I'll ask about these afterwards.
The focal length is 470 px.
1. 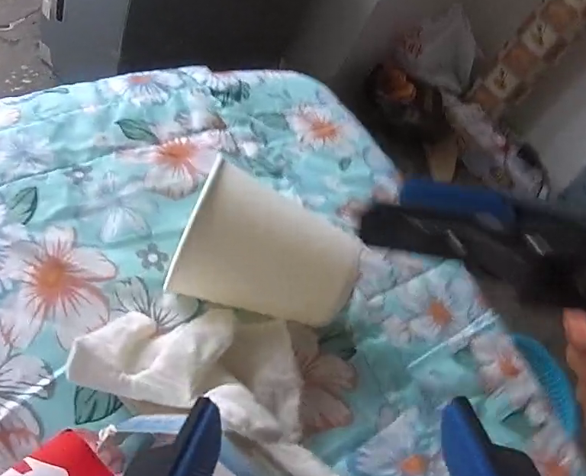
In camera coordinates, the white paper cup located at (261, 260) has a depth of 21.6 centimeters.
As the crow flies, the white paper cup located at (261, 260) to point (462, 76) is 143.4 centimeters.
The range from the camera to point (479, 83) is 139.8 centimeters.
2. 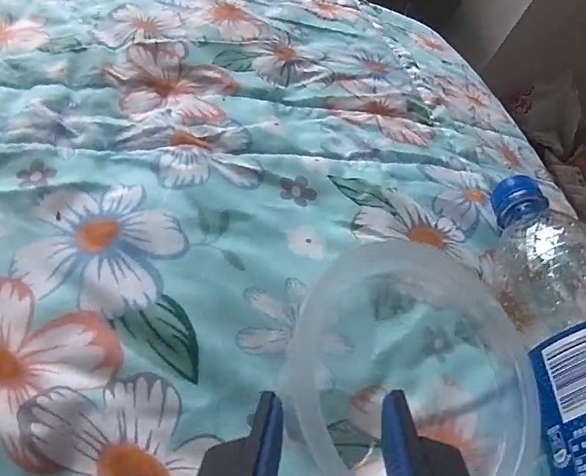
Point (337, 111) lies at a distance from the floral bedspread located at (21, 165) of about 18.6 centimeters.
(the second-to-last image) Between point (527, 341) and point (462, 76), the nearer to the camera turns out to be point (527, 341).
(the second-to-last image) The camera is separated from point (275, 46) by 119.4 centimeters.
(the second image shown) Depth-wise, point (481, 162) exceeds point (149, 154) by 12.2 centimeters.
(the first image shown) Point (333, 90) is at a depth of 133.6 centimeters.
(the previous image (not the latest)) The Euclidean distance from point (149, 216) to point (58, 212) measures 5.5 centimeters.
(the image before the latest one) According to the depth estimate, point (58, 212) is 24.8 centimeters from the camera.
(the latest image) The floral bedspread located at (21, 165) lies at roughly 18.0 centimeters from the camera.
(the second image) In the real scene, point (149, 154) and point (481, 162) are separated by 24.1 centimeters, point to point.
